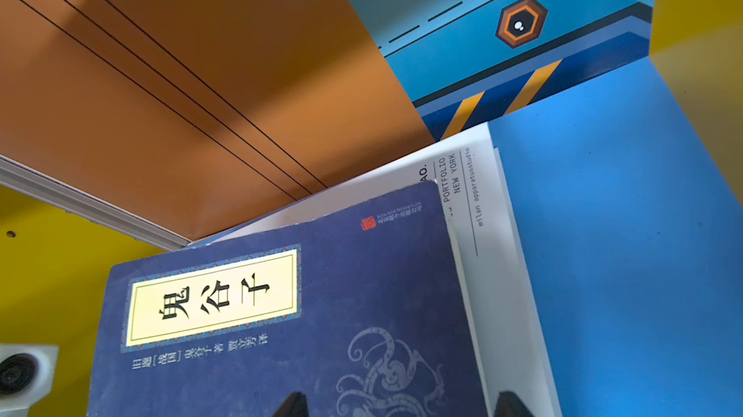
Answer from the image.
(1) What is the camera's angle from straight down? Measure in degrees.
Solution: 47
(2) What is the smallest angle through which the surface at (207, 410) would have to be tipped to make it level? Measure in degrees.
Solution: 23
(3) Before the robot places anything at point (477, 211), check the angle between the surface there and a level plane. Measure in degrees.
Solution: 2
